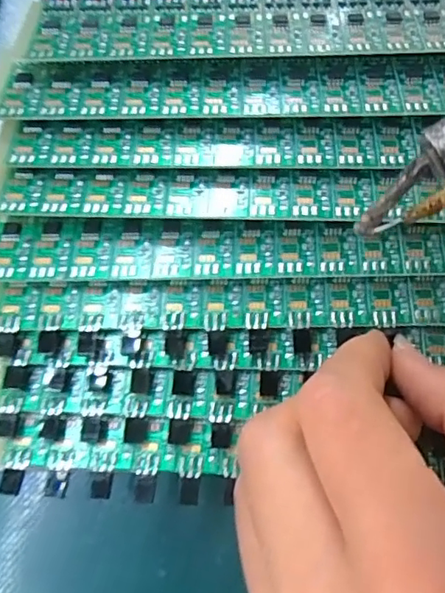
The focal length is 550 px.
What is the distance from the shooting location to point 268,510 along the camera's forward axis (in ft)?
0.374

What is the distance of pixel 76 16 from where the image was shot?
0.173 meters

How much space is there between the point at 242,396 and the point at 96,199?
2.80 inches

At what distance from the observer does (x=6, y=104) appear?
0.534 feet

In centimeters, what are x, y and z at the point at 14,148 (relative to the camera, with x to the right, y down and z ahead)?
(-6.1, -4.4, 16.2)

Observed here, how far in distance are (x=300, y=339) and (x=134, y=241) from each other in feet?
0.186

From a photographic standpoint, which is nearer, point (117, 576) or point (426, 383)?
point (426, 383)

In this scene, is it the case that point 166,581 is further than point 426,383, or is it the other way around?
point 166,581

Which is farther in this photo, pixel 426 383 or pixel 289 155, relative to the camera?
pixel 289 155

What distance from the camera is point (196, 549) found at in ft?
0.539

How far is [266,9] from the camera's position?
0.171 meters

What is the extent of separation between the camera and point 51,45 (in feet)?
0.539

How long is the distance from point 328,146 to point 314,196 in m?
0.017

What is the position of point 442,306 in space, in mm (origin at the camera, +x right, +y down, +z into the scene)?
(63, 3, 154)

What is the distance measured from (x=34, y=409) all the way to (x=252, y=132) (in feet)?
0.336

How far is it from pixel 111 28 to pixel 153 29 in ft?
0.044

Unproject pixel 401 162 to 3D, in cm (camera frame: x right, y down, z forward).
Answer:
(5.2, -3.9, 15.5)

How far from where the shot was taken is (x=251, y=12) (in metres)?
0.171

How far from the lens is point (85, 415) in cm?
15.9

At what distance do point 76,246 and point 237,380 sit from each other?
6.2 centimetres

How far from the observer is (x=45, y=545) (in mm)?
168
